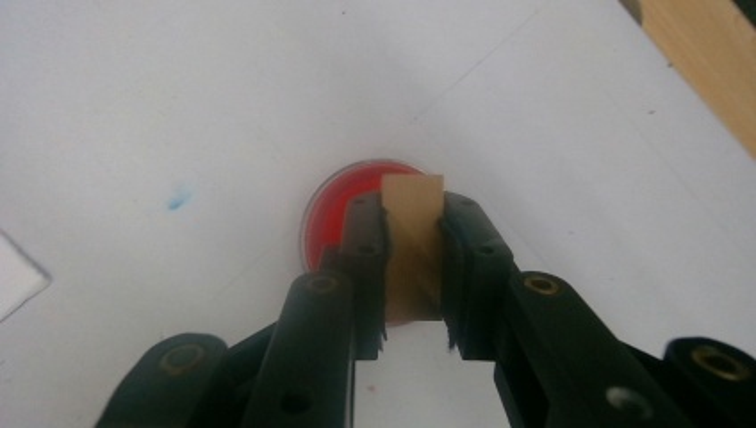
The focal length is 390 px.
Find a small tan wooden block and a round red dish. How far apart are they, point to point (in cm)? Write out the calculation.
Small tan wooden block: at (410, 191), depth ≈ 9.6 cm
Round red dish: at (355, 181), depth ≈ 18.5 cm
Difference in the image plane ≈ 2.1 cm
Depth difference = 18.5 - 9.6 = 8.9 cm
Straight-line distance = √(difference in the image plane² + depth difference²) = √(2.1² + 8.9²) = 9.1 cm
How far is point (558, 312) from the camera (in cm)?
6.4
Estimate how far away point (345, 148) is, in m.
0.201
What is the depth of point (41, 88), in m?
0.178
